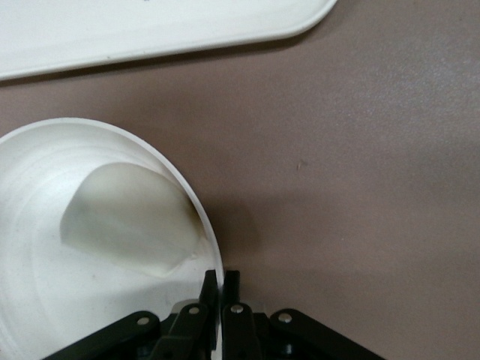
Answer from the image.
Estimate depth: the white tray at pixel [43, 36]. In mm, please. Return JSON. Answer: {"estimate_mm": 184}
